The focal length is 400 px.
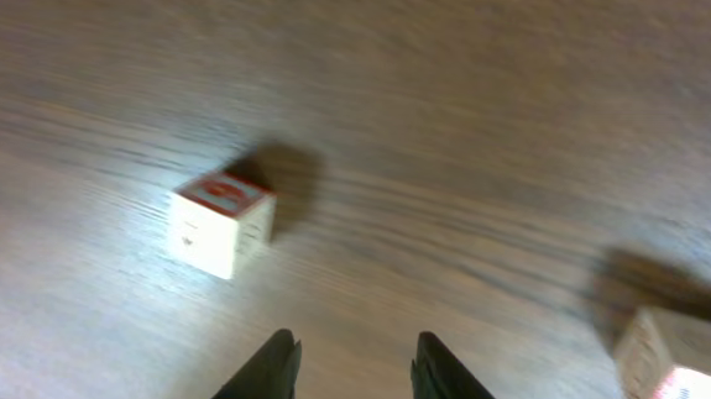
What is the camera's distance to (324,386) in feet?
0.699

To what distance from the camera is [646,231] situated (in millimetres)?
133

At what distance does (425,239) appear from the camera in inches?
6.32

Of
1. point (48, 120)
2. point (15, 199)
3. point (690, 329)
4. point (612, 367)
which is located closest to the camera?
point (690, 329)

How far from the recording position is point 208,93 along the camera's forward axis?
0.167 meters

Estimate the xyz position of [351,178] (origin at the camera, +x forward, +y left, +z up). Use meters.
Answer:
(0.161, 0.001, 0.008)

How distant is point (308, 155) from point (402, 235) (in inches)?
1.97

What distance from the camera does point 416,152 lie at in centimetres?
14.9

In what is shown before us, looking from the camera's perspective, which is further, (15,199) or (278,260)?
(15,199)

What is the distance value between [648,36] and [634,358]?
0.354 ft

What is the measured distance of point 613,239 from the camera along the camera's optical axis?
13.8 centimetres

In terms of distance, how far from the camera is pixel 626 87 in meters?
0.120

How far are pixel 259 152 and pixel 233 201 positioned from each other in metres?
0.025

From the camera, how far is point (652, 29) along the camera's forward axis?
0.113m

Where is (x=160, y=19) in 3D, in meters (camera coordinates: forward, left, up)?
(0.162, 0.079, 0.073)

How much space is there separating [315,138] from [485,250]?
79mm

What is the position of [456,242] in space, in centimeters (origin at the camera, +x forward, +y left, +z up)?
(15.7, -4.0, -1.7)

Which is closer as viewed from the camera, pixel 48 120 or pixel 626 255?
pixel 626 255

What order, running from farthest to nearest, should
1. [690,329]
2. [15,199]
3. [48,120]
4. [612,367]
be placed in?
[15,199], [48,120], [612,367], [690,329]

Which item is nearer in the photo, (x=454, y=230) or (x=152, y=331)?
(x=454, y=230)

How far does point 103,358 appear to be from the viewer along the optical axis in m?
0.276

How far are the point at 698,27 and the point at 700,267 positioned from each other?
7.6cm

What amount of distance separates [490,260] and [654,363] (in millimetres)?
60
